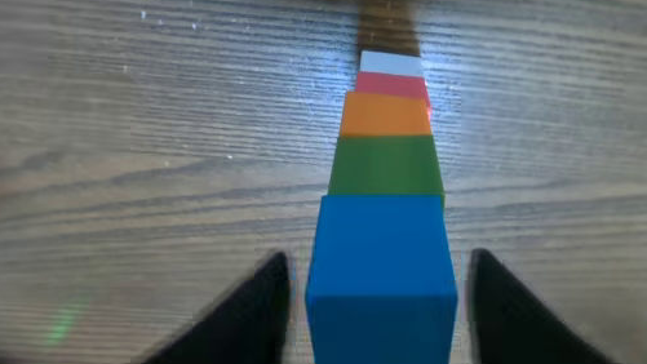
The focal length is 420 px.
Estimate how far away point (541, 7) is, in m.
0.171
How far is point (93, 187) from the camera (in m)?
0.216
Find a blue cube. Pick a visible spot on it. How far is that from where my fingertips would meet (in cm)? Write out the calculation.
Where the fingertips would meet: pixel (377, 275), depth ~ 9.9 cm
Blue cube: pixel (408, 323), depth ~ 7.2 cm
Ahead = object depth - fingertip depth = 7.2 - 9.9 = -2.7 cm
Right of the fingertips ~ 0.5 cm
Down from the fingertips ~ 0.0 cm
Distance = sqrt(ahead**2 + right**2 + down**2) = sqrt((-2.7)**2 + 0.5**2 + 0.0**2) = 2.7 cm
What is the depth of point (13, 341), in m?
0.283
